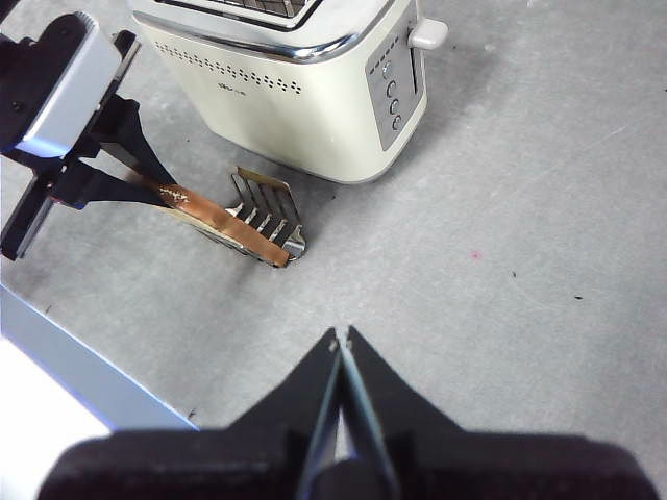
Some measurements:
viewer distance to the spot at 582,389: 14 inches
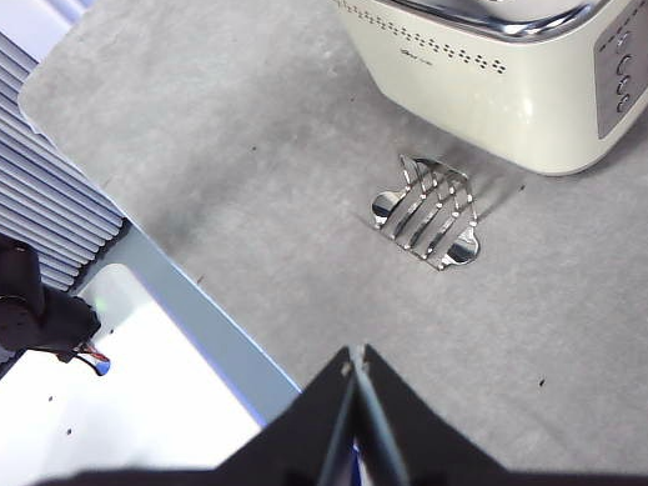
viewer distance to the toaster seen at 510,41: 13 inches
